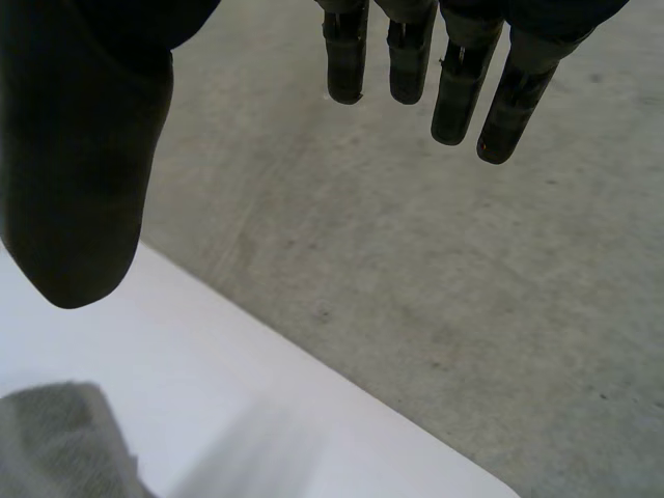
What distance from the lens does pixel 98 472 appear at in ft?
1.160

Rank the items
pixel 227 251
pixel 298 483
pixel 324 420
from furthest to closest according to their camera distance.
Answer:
pixel 227 251, pixel 324 420, pixel 298 483

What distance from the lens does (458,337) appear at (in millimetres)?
663

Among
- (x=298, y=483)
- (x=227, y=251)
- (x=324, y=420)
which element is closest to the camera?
(x=298, y=483)

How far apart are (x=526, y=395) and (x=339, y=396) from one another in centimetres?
29.8

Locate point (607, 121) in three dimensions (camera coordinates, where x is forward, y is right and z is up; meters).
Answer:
(0.579, 0.399, 0.177)

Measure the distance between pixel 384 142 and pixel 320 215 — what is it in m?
0.158

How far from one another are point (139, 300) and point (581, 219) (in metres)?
0.668

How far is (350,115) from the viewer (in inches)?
26.06

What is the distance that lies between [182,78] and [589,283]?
749 millimetres

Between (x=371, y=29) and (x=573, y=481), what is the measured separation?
0.788 m

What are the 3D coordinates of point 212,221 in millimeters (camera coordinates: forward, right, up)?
(740, -210, 44)

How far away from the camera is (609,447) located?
2.060ft

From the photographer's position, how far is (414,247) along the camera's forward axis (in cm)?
66.2

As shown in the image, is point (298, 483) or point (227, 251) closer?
point (298, 483)

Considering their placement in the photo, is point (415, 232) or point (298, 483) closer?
point (298, 483)

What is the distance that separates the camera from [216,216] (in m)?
0.737

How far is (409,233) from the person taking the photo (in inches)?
26.07

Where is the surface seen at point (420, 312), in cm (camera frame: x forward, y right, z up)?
(67.3, 15.2, -11.1)

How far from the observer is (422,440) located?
656 mm

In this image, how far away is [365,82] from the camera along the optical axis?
65.1 cm

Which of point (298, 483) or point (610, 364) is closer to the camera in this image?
point (298, 483)

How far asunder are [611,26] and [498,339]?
480 millimetres
